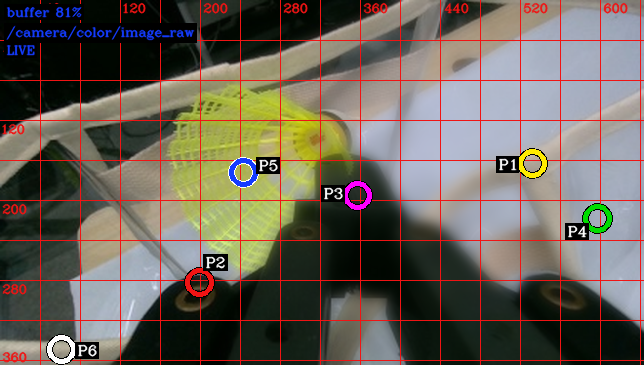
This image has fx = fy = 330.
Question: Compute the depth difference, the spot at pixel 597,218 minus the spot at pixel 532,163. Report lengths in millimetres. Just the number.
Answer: 173

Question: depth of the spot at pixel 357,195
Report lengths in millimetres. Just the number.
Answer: 93

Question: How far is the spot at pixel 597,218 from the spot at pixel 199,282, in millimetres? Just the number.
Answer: 346

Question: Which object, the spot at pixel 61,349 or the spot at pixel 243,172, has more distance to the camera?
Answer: spot at pixel 243,172

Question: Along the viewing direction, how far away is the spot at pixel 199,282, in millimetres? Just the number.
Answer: 64

